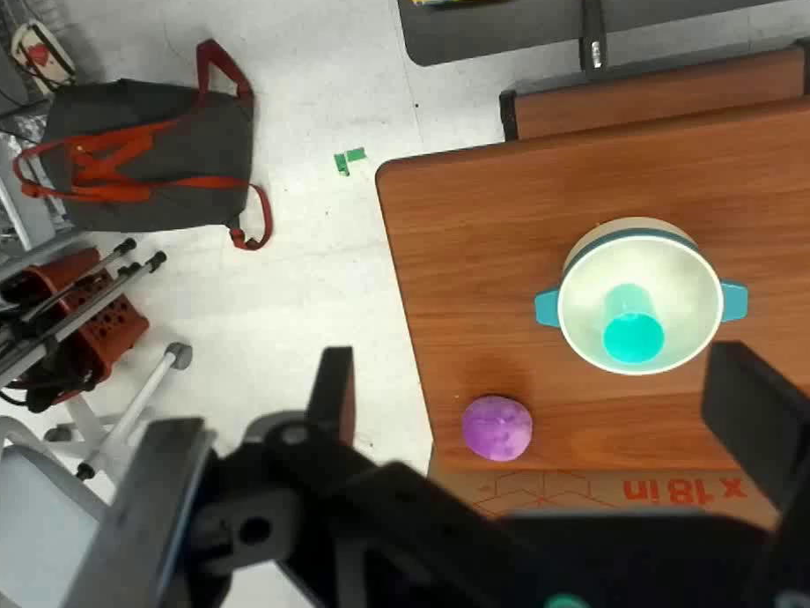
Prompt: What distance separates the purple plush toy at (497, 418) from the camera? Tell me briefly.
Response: Somewhere near 61.9 cm.

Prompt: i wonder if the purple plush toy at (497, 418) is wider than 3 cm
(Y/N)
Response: Y.

